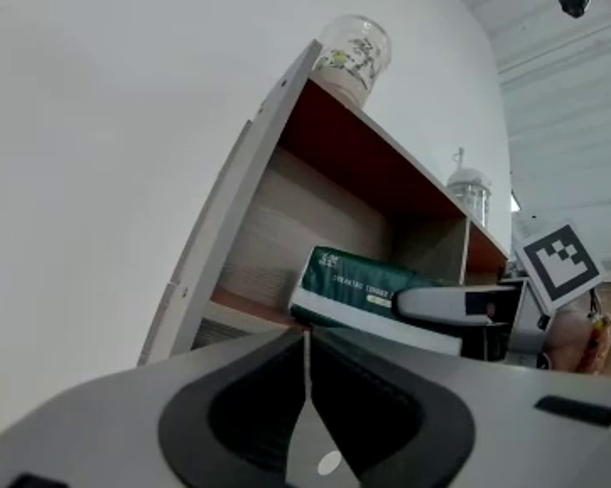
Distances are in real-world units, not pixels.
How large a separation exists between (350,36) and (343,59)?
4.2 centimetres

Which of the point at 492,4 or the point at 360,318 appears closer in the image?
the point at 360,318

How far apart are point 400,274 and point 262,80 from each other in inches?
12.30

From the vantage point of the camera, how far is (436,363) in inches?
3.01

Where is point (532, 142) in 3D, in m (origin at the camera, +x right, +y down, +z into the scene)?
(2.086, -0.856, 1.755)

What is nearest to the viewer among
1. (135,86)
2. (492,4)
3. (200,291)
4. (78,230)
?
(200,291)

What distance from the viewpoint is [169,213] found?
258 millimetres

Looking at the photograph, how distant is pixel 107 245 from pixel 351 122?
28.3cm

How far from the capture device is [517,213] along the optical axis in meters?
2.846

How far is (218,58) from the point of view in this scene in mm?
281

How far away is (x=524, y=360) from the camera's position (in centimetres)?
16.5

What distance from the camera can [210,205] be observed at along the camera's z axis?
266mm

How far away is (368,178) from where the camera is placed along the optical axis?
0.336 meters

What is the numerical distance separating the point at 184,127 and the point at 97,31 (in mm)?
183

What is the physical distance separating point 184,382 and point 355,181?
33.5 centimetres

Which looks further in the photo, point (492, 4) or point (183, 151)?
point (492, 4)

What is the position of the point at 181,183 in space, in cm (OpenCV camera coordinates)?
(-13.9, -6.6, 26.4)

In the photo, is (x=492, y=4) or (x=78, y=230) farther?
(x=492, y=4)

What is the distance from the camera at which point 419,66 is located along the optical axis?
0.545 m

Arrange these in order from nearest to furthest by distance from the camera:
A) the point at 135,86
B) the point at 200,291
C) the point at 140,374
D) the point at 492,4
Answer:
the point at 140,374, the point at 200,291, the point at 135,86, the point at 492,4

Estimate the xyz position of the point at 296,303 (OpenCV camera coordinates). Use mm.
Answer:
(-9, 55, 238)

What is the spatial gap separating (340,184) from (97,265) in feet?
1.085

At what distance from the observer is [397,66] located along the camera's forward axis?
19.27 inches
